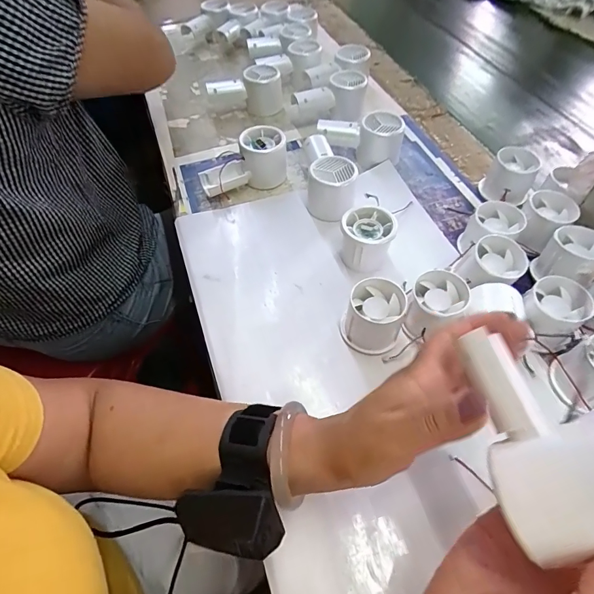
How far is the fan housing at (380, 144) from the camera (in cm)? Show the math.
Edge pixels: (374, 111), (374, 166)
Physical size ≈ 7.4 cm
Size in the image = 166 − 111 = 55 px
Focal length ≈ 400 px
Depth = focal length × physical size / size in the image = 400 × 7.4 / 55 = 53.8 cm
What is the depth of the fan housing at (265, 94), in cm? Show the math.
Edge pixels: (262, 64), (262, 117)
Physical size ≈ 8.1 cm
Size in the image = 117 − 64 = 53 px
Depth = focal length × physical size / size in the image = 400 × 8.1 / 53 = 61.1 cm
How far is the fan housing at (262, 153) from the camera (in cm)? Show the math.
Edge pixels: (263, 125), (263, 190)
Physical size ≈ 8.4 cm
Size in the image = 190 − 125 = 65 px
Depth = focal length × physical size / size in the image = 400 × 8.4 / 65 = 51.7 cm
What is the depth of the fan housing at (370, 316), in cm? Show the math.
Edge pixels: (386, 279), (361, 353)
Physical size ≈ 7.4 cm
Size in the image = √((386 − 361)² + (353 − 279)²) = 78 px
Depth = focal length × physical size / size in the image = 400 × 7.4 / 78 = 37.9 cm
